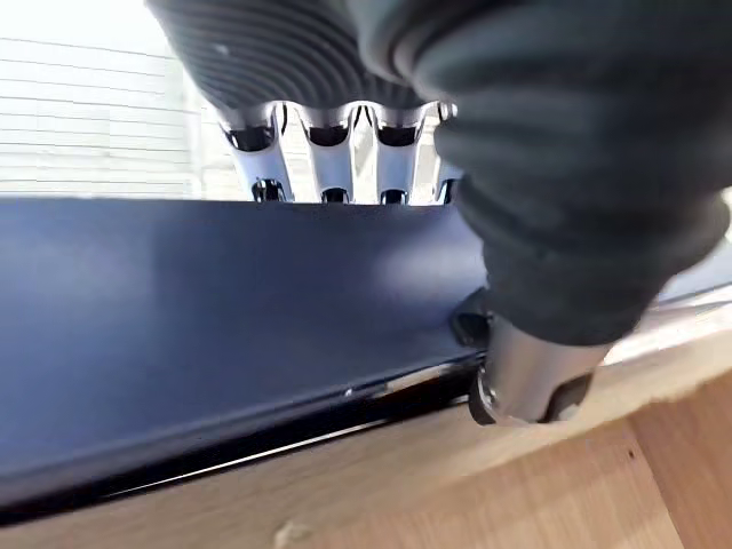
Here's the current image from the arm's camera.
(1) How far does the camera sit from the point at (507,299), in m? Roughly is fine.
Solution: 0.07 metres
(2) How far does the camera sit from the point at (496,70), in m? Roughly is fine.
Solution: 0.05 metres
(3) How far does the camera sit from the point at (596,303), in m? Roughly is fine.
Solution: 0.06 metres
(4) How far does the camera sit from the point at (313,215), in m? Roughly is fine.
Solution: 0.10 metres
